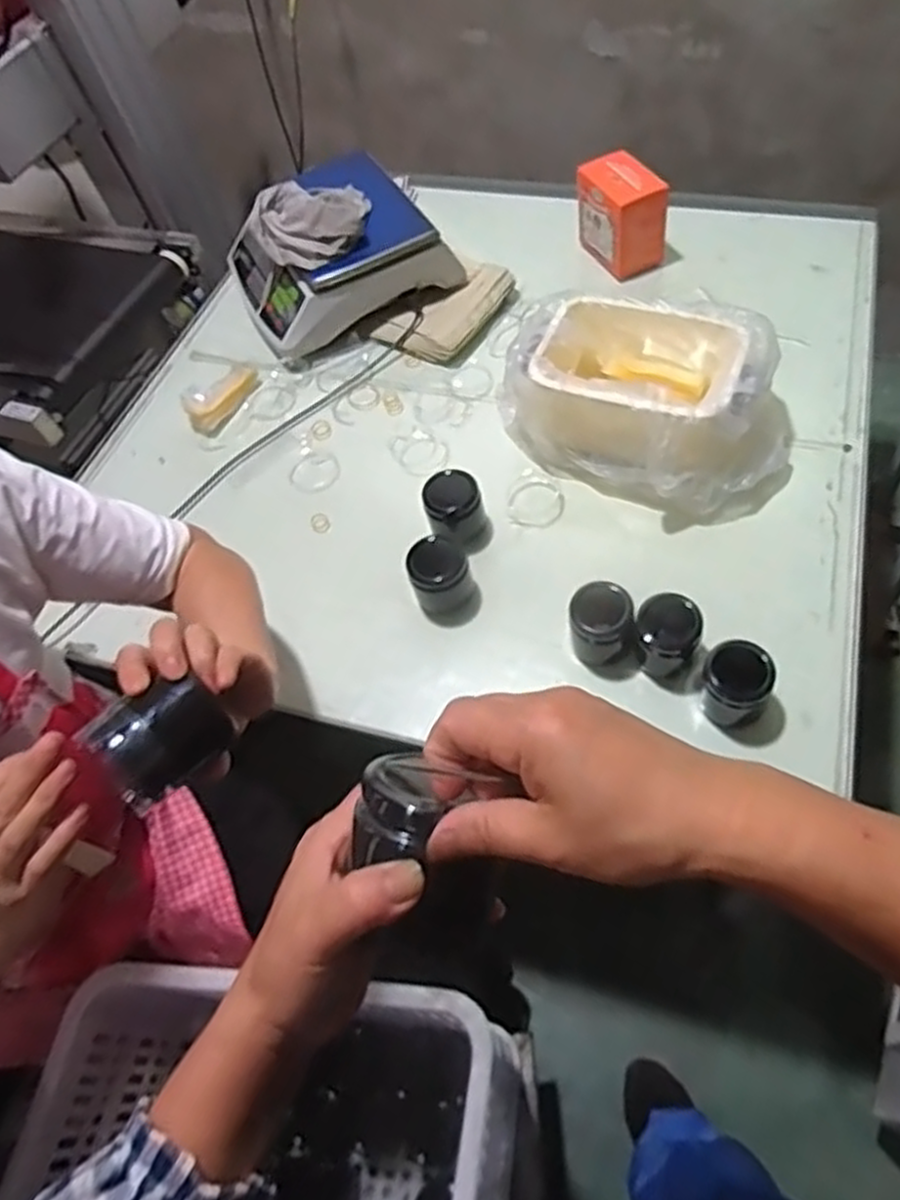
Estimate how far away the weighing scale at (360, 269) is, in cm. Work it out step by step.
Edge pixels: (247, 309), (431, 222)
Actual size ~ 30.5 cm
Apparent size = sqrt((431 - 247)**2 + (309 - 222)**2) = 204 px
Focal length ~ 770 px
Depth = focal length * actual size / apparent size = 770 * 30.5 / 204 = 115.1 cm
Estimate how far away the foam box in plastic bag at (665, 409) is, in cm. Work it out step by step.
Edge pixels: (506, 420), (790, 420)
Actual size ~ 34.3 cm
Apparent size = 790 - 506 = 284 px
Depth = focal length * actual size / apparent size = 770 * 34.3 / 284 = 93.0 cm
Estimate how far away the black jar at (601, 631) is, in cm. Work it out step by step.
Edge pixels: (599, 580), (599, 671)
Actual size ~ 9.5 cm
Apparent size = 671 - 580 = 91 px
Depth = focal length * actual size / apparent size = 770 * 9.5 / 91 = 80.4 cm
